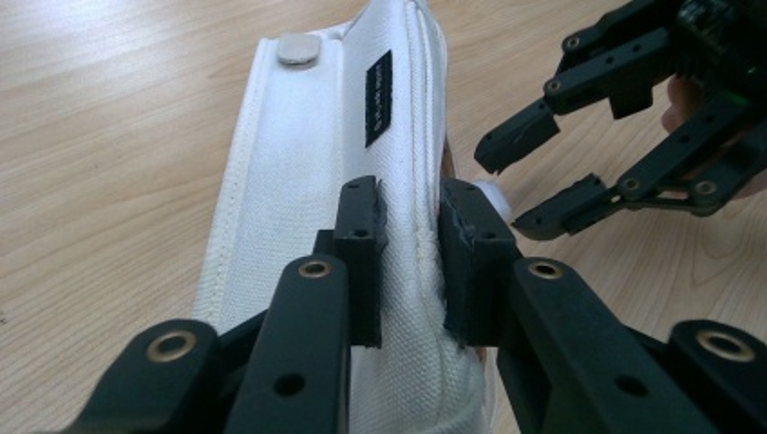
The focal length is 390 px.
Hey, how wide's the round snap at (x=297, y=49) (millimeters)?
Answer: 25
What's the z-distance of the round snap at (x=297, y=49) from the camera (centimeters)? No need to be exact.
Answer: 23
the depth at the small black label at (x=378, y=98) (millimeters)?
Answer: 154
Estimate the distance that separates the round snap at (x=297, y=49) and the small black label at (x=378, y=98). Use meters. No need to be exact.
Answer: 0.11
